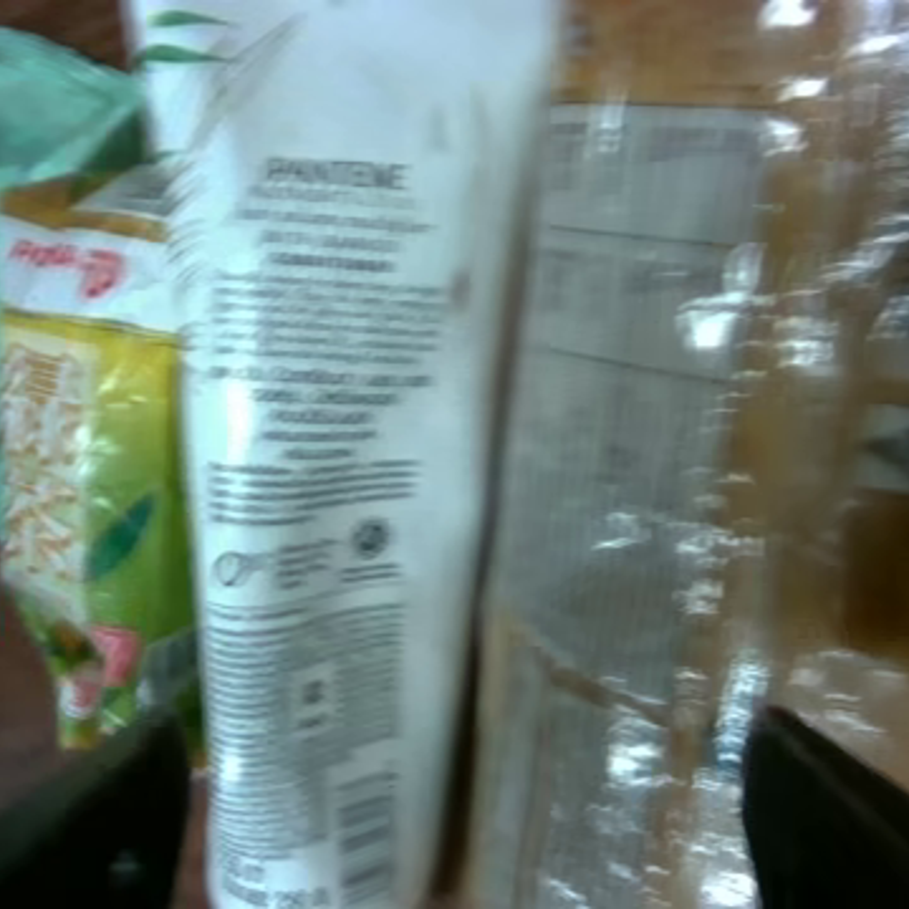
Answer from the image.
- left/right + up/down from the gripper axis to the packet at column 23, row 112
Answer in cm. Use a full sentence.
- To center the packet at column 23, row 112 on the tool axis, the gripper moves 10.5 centimetres to the left and 6.4 centimetres up.
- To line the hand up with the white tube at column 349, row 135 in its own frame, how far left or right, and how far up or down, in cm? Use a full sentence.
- Aligning the claw with the white tube at column 349, row 135 in the gripper's own frame takes 1.8 centimetres to the left and 6.3 centimetres up.
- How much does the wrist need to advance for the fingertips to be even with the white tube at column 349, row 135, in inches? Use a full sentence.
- The axial distance from the jaws to the white tube at column 349, row 135 is 2.6 inches.
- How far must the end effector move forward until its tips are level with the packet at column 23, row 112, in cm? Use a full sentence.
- The along-axis distance from the fingertips to the packet at column 23, row 112 works out to 13.6 centimetres.
